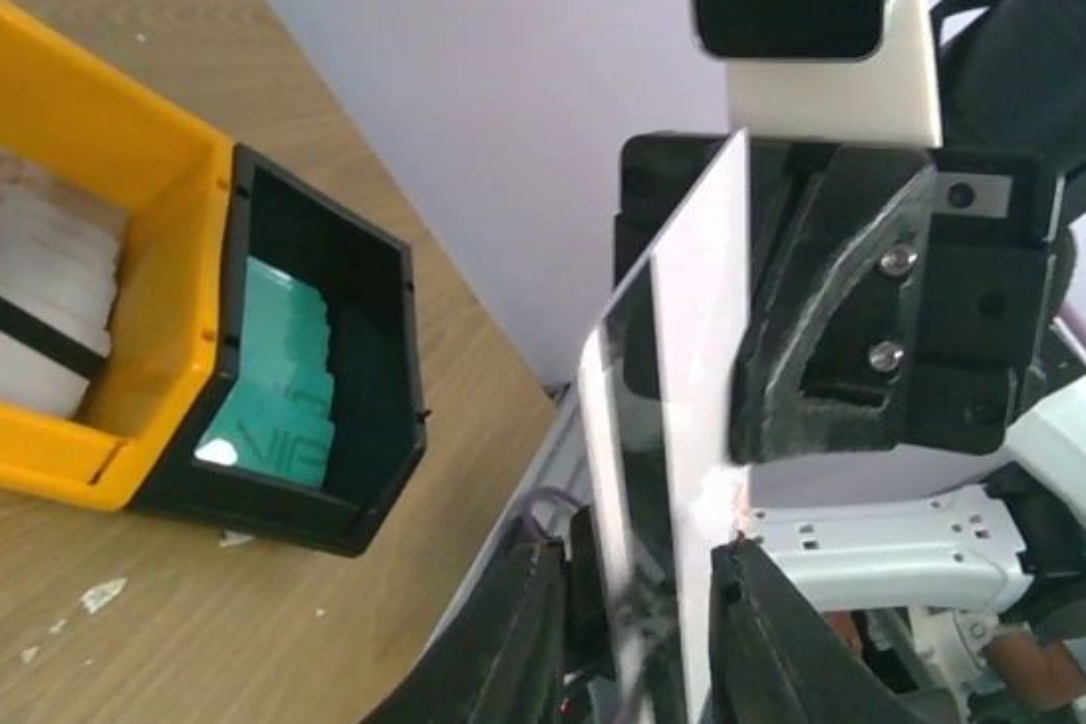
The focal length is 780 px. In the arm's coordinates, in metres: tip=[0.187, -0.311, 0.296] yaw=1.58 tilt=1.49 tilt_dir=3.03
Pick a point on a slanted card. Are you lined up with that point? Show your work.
Slanted card: at (683, 362)
Going straight down, the gripper lands at: (636, 588)
Gap right in the image: about -0.019 m (measured in the arm's xy plane; from this camera angle, the point appears right of the landing spot)
Gap up in the image: about 0.010 m
Image right, in the arm's axes = (cos(yaw), sin(yaw)) = (cos(1.58), sin(1.58)) = (-0.009, 1.000)
Image up, in the arm's axes = (-sin(yaw), cos(yaw)) = (-1.000, -0.009)
Move = gap right * image right + gap up * image up = -0.019 * (-0.009, 1.000) + 0.010 * (-1.000, -0.009) = (-0.010, -0.019) m
Goal = tip + move = (0.187, -0.311) + (-0.010, -0.019) = (0.177, -0.330) m
Length of the move = sqrt((-0.010)^2 + (-0.019)^2) = 0.021 m
Lined up (within 0.02 m)? 0.021 >= 0.02, so no
